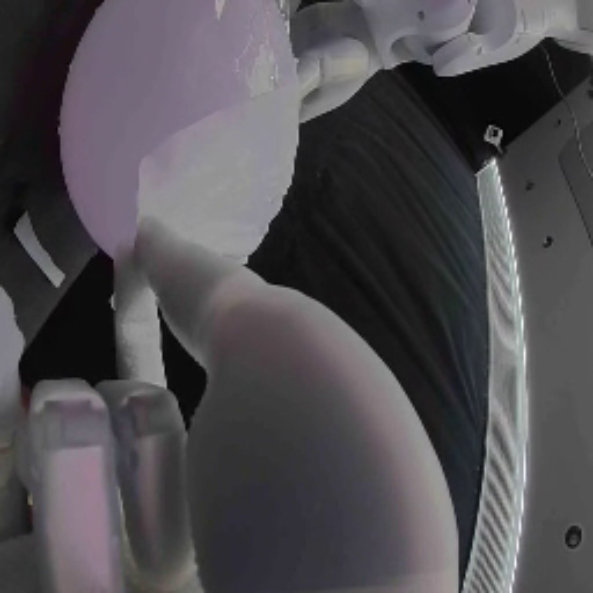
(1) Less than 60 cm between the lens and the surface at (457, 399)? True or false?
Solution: False
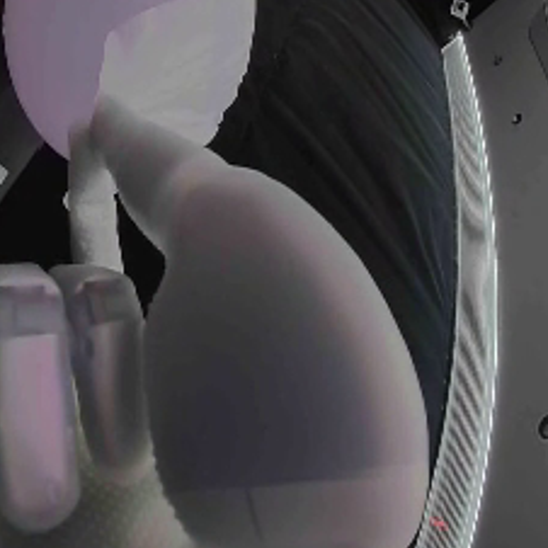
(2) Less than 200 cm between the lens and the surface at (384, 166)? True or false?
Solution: True
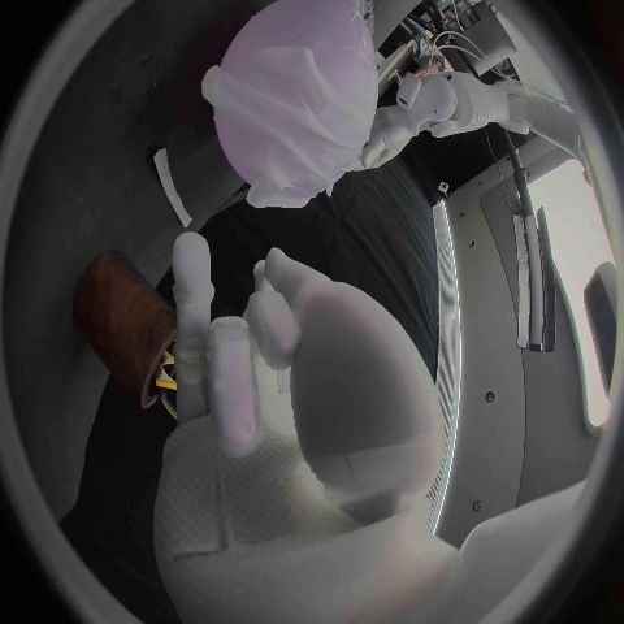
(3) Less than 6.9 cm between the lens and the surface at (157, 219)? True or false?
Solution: False
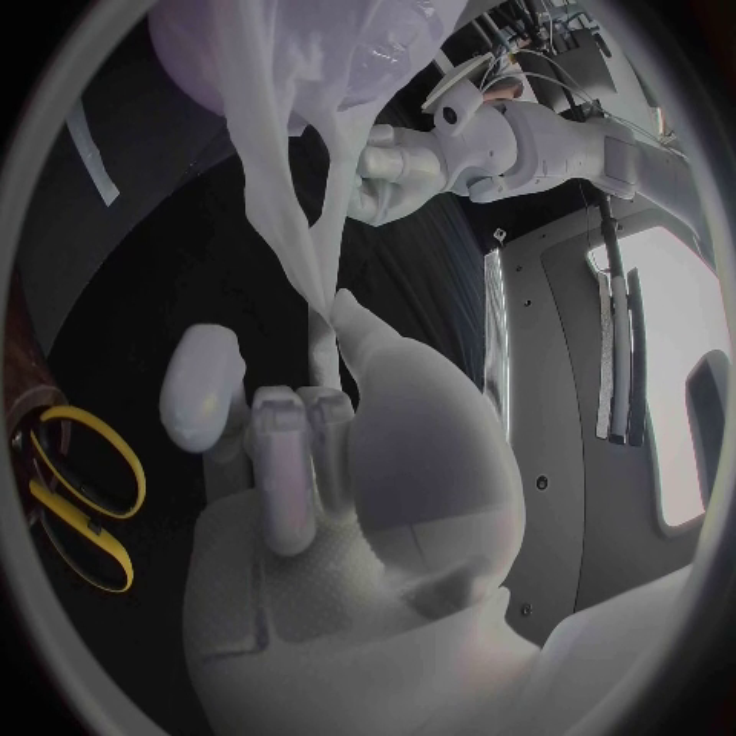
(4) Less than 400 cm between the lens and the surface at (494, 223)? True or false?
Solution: True
